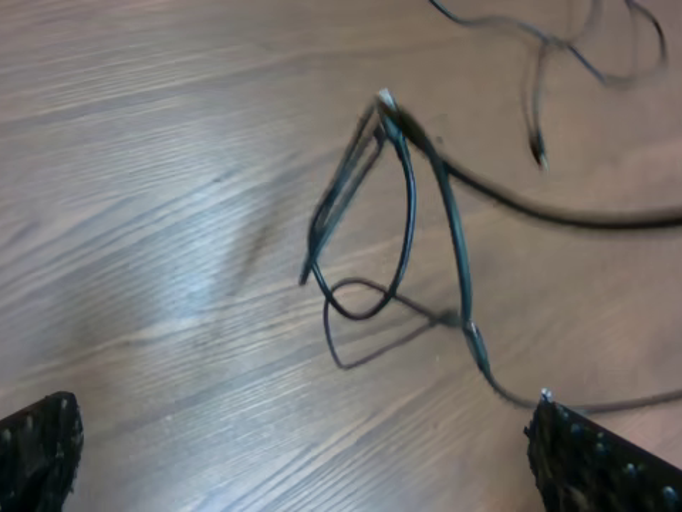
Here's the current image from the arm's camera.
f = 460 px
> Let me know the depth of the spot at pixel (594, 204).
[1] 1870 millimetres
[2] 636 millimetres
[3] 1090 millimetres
2
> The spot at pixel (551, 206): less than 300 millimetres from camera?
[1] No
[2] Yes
1
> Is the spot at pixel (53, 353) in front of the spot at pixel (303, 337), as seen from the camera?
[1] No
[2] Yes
2
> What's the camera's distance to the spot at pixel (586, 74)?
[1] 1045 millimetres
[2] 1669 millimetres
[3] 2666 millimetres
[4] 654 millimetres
4
